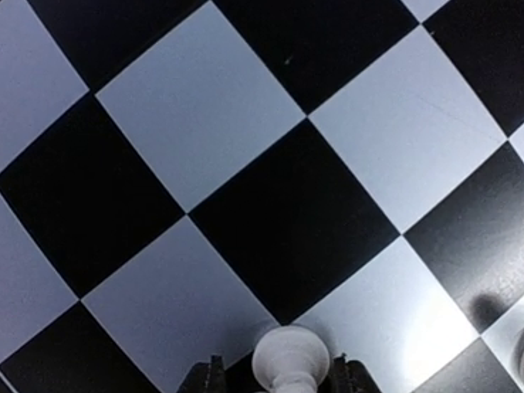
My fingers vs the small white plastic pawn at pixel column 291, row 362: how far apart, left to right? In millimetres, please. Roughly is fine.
right by 3 millimeters
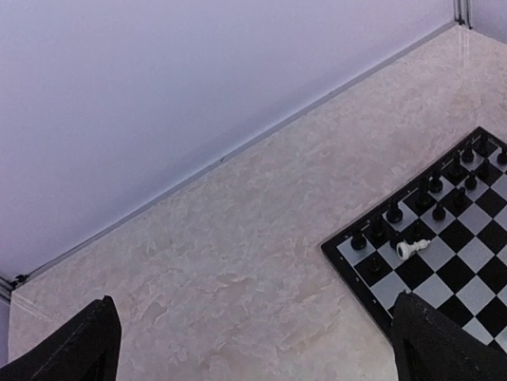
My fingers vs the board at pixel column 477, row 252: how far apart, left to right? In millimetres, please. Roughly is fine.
right by 238 millimeters
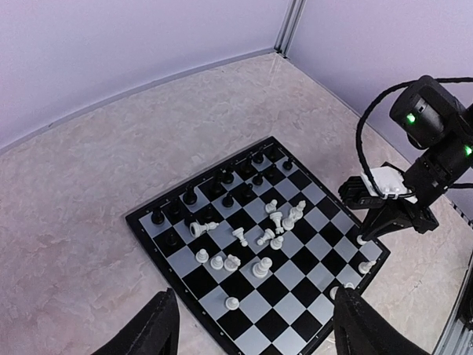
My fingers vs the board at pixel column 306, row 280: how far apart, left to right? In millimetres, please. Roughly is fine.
right by 71 millimeters
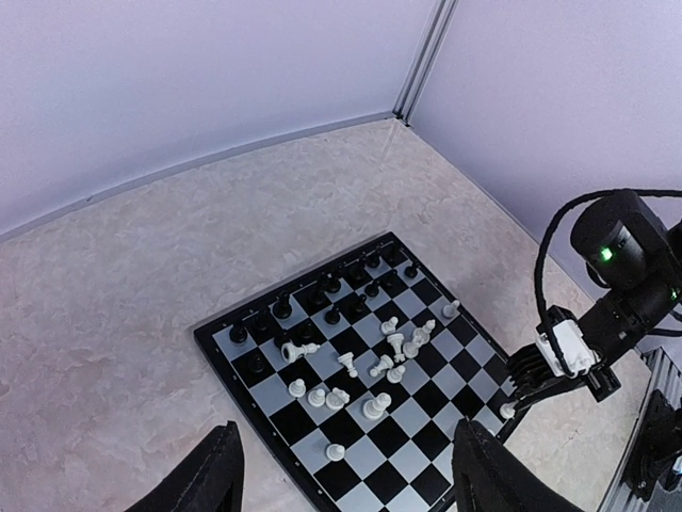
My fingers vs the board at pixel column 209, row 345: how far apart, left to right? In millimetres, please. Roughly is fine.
left by 128 millimeters
